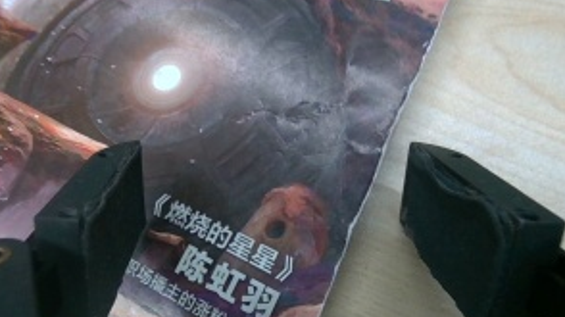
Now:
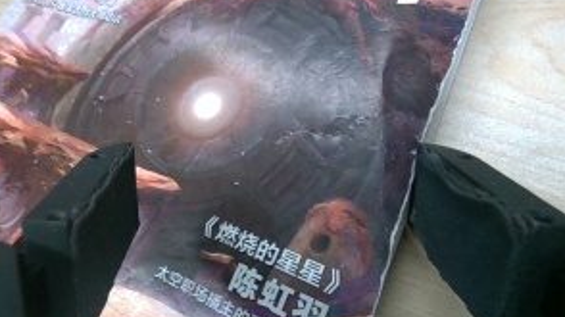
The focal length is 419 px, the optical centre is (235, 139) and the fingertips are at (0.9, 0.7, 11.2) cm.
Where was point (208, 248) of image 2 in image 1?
[157, 228]
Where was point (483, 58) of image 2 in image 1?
[446, 57]
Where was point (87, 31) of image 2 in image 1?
out of view
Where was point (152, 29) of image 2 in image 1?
out of view
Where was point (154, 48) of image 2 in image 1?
[113, 12]
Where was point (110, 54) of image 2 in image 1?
[63, 13]
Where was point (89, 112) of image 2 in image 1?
[34, 73]
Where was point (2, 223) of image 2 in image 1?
out of view
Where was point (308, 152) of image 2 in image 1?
[269, 135]
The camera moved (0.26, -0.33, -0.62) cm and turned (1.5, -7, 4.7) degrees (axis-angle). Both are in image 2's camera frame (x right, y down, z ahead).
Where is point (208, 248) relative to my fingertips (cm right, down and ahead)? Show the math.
In image 1: (157, 228)
Lens distortion: small
With the camera's turn undone = (157, 228) rotated by (-1.5, 7, -4.7) degrees = (217, 242)
Disparity in x = 217 - 208 = 9 px, too small to triangulate
Estimated depth ≈ 11.8 cm
Right of the camera = (x - centre x) · depth / focal length = (208 - 235) · 11.8 / 419 = -0.8 cm
Down from the camera = (y - centre y) · depth / focal length = (248 - 139) · 11.8 / 419 = 3.1 cm
Offset = (right, down, depth) - fingertips = (-0.8, 3.1, 11.8) - (0.9, 0.7, 11.2) = (-1.7, 2.4, 0.6) cm
If I closed now, would that point be between the fingertips? no
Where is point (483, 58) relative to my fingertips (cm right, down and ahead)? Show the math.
In image 1: (446, 57)
Lens distortion: small
With the camera's turn undone = (446, 57) rotated by (-1.5, 7, -4.7) degrees = (505, 43)
Disparity in x = 505 - 483 = 22 px
Pixels from centre = 505 - 235 = 270 px
Depth = (focal length · move right - pixels from centre · move ahead) / disparity = (419 · 0.26 - 270 · (-0.62)) / 22 = (108.94 - (-167.4)) / 22 = 276.34 / 22 = 12.6 cm
Right of the camera = (x - centre x) · depth / focal length = (483 - 235) · 12.6 / 419 = 7.5 cm
Down from the camera = (y - centre y) · depth / focal length = (58 - 139) · 12.6 / 419 = -2.4 cm
Offset = (right, down, depth) - fingertips = (7.5, -2.4, 12.6) - (0.9, 0.7, 11.2) = (6.6, -3.1, 1.4) cm
If I closed now, would that point be between the fingertips? no
